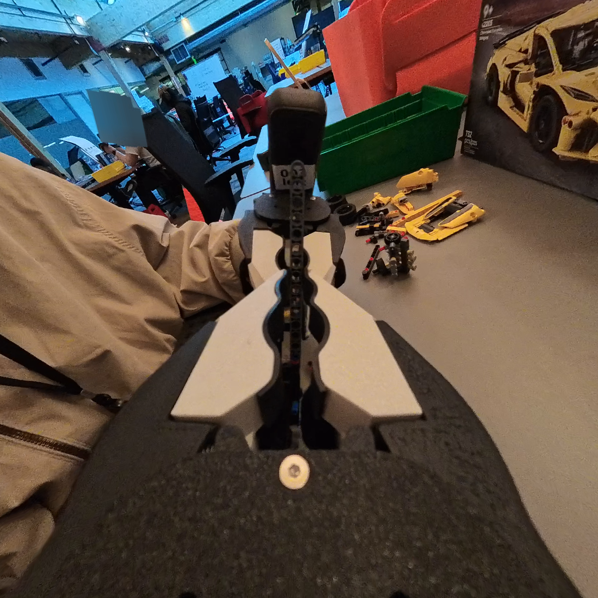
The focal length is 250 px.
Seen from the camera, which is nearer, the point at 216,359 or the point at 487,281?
the point at 216,359

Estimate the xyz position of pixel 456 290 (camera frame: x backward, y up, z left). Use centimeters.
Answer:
(-30.0, 1.0, -18.9)

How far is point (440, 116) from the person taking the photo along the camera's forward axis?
0.458 metres

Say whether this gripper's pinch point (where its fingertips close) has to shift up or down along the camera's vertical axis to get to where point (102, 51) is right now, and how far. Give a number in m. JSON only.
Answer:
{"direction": "up", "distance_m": 4.835}

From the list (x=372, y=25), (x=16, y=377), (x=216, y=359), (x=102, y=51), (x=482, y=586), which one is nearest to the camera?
(x=482, y=586)

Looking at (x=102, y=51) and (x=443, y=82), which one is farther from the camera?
(x=102, y=51)

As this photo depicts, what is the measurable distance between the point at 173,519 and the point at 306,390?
23.9 centimetres

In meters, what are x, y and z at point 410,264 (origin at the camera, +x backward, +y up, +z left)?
(-0.332, 0.046, -0.148)

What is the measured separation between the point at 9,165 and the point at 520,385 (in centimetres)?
58.8

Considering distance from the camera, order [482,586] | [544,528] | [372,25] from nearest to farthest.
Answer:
1. [482,586]
2. [544,528]
3. [372,25]

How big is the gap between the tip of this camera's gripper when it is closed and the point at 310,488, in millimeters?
117

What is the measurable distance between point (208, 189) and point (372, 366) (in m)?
1.385

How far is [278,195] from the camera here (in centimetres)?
24.9

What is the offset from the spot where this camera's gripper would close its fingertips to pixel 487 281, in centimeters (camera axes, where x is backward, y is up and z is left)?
(-14.3, 0.6, -22.3)

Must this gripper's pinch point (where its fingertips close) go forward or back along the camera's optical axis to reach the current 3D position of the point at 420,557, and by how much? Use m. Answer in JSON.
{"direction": "back", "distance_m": 0.113}

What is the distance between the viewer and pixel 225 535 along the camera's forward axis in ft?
0.137

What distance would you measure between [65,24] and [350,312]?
7644 mm

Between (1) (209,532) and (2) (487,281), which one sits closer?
(1) (209,532)

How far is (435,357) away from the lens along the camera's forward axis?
255 mm

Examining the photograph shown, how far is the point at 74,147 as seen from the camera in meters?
3.638

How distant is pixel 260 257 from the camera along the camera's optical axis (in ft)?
0.630

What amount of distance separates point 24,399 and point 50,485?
0.092 meters

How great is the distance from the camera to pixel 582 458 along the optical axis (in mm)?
174

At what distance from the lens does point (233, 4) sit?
4.843 metres

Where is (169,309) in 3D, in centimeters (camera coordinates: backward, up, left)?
(-39.0, -1.7, 20.1)

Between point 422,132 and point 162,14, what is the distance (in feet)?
23.311

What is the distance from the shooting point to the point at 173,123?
2.902 m
